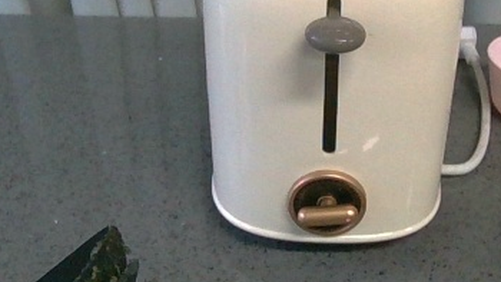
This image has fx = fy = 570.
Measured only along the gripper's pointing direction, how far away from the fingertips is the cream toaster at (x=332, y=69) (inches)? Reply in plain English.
For the fingertips to be even with the cream toaster at (x=332, y=69), the arm must advance 5.7 in.
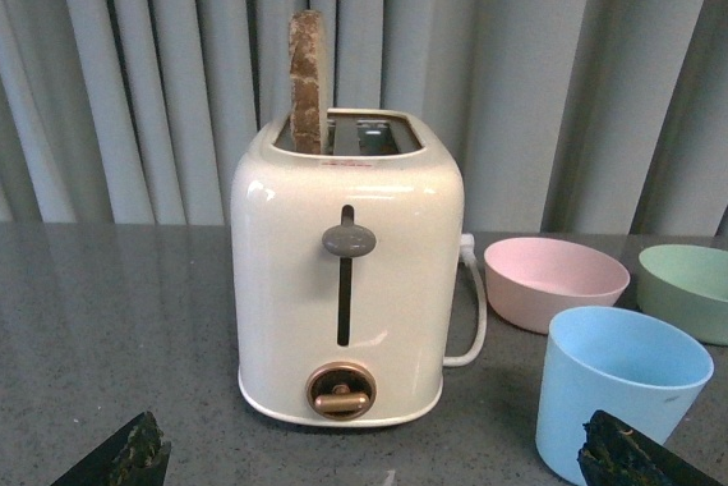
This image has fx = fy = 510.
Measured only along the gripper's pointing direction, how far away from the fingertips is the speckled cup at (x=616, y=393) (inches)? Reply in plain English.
For the fingertips to be even with the speckled cup at (x=616, y=393), the arm must advance 4.3 in.
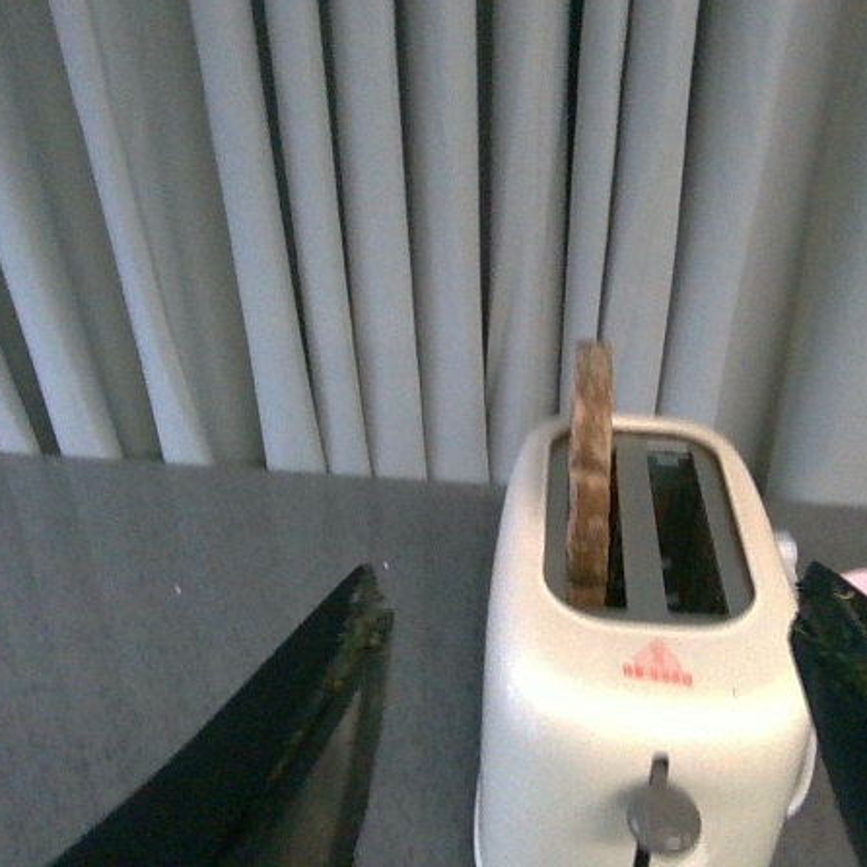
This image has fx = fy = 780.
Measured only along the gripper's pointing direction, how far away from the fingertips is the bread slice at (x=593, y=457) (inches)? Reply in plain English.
For the fingertips to be even with the bread slice at (x=593, y=457), the arm must advance 7.5 in.
